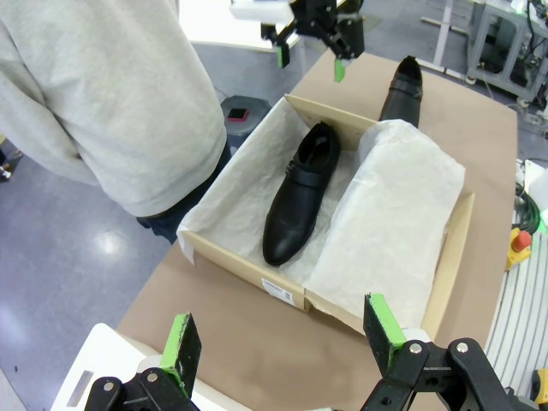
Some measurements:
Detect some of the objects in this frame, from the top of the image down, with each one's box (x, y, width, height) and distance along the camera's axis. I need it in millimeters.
- black leather shoe: [379, 56, 44, 72]; 614 mm
- cardboard shoe box: [182, 95, 292, 244]; 569 mm
- dark gray stool: [221, 96, 50, 59]; 1422 mm
- white tissue paper: [178, 98, 177, 185]; 580 mm
- white tissue paper: [303, 120, 162, 207]; 450 mm
- black leather shoe: [263, 122, 77, 144]; 517 mm
- red emergency stop button: [511, 230, 21, 23]; 514 mm

